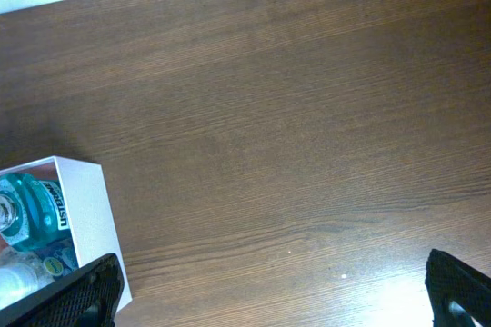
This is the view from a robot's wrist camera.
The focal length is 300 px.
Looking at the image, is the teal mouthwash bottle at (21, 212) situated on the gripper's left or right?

left

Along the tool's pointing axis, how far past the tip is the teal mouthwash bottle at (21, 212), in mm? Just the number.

159

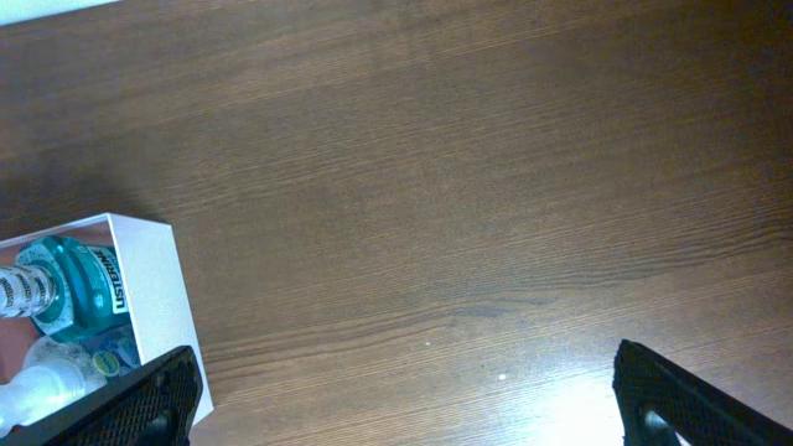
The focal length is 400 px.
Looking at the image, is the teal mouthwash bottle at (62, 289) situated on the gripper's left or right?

left

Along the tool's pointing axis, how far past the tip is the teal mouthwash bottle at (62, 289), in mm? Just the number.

159

